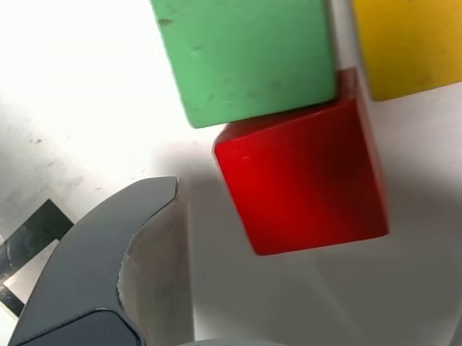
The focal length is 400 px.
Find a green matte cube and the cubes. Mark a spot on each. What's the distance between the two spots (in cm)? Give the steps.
Green matte cube: at (247, 38), depth ≈ 9.6 cm
Cubes: at (303, 176), depth ≈ 10.9 cm
Offset across the image ≈ 3.7 cm
Depth offset = 10.9 - 9.6 = 1.3 cm
Total distance = sqrt(offset across the image^2 + depth offset^2) = sqrt(3.7^2 + 1.3^2) = 3.9 cm
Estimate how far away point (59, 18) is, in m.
0.153
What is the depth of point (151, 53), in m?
0.148
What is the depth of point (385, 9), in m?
0.086
